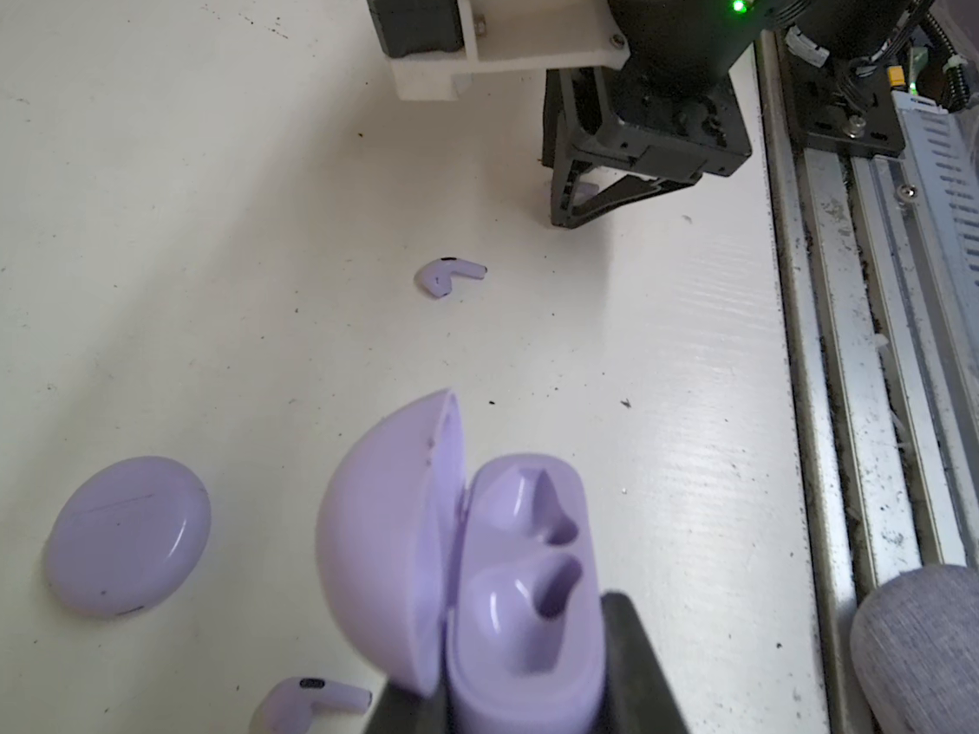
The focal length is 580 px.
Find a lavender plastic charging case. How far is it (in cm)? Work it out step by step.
Position in the image: (434, 559)
Edge pixels: (360, 439), (598, 710)
Apparent size = √((598 - 360)² + (710 - 439)²) = 361 px
Physical size ≈ 4.6 cm
Depth = focal length × physical size / apparent size = 580 × 4.6 / 361 = 7.4 cm
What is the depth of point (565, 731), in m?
0.068
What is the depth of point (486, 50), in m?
0.212
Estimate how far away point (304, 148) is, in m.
0.328
